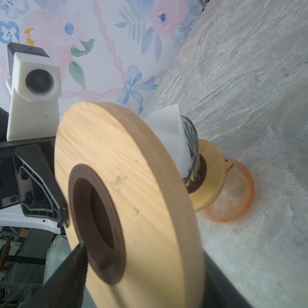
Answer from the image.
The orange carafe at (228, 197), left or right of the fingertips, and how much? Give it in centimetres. That's 15.5 cm to the right.
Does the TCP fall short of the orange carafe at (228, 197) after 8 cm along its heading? Yes
